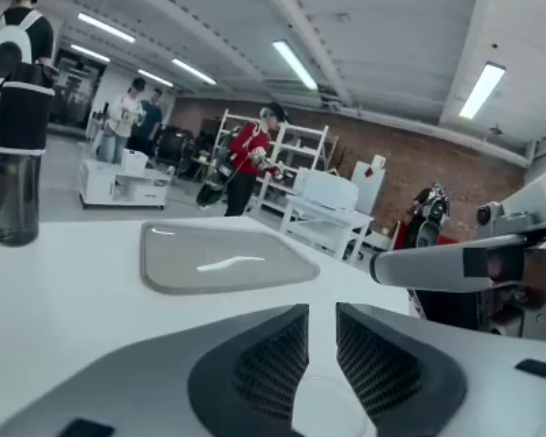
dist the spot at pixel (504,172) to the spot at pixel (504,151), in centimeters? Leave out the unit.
50.9
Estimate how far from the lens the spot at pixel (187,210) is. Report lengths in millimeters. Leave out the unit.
3099
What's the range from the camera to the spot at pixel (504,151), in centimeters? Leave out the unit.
196.4
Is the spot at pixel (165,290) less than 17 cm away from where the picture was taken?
no
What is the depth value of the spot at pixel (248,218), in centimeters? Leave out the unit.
78.4
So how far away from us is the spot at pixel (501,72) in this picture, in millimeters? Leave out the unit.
853
